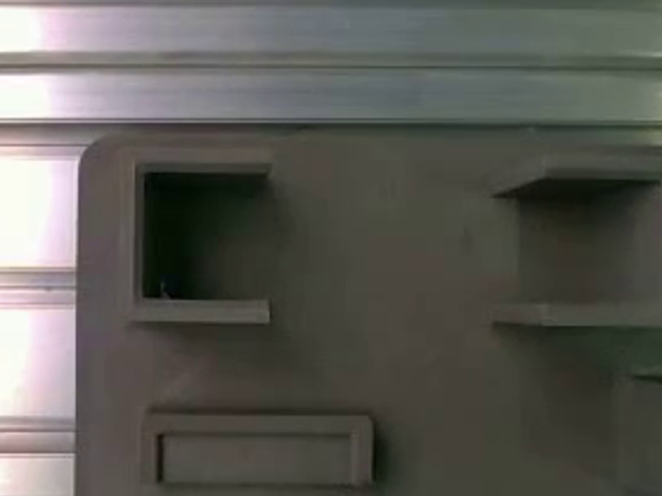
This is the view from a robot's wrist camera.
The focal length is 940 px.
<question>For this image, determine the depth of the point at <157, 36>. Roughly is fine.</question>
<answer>I'd estimate 25 cm.</answer>
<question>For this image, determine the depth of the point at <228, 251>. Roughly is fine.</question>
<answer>I'd estimate 24 cm.</answer>
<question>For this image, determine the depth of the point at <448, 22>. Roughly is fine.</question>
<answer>I'd estimate 26 cm.</answer>
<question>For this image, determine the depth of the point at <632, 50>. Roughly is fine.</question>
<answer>I'd estimate 27 cm.</answer>
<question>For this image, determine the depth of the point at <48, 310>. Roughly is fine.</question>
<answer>I'd estimate 24 cm.</answer>
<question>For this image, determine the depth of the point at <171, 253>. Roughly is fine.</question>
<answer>I'd estimate 24 cm.</answer>
